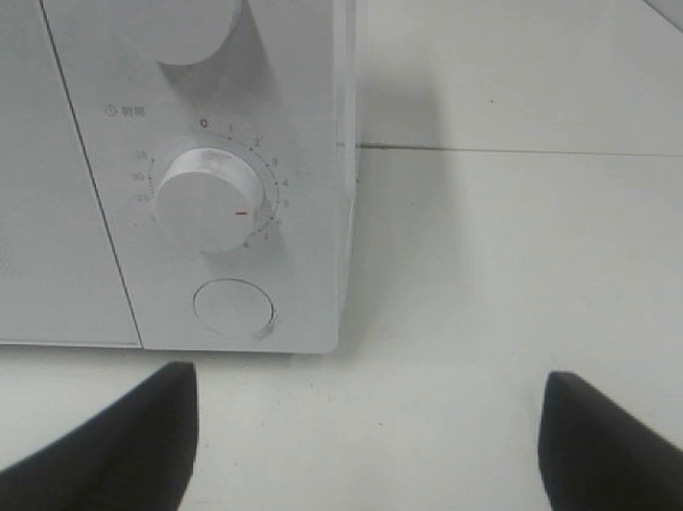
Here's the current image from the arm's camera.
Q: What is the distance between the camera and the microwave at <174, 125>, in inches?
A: Roughly 8.6 inches.
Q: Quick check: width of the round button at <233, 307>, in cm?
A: Roughly 3.5 centimeters.
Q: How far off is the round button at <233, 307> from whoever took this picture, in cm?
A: Roughly 27.2 centimeters.
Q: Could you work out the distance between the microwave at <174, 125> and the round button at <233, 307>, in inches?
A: Roughly 3.5 inches.
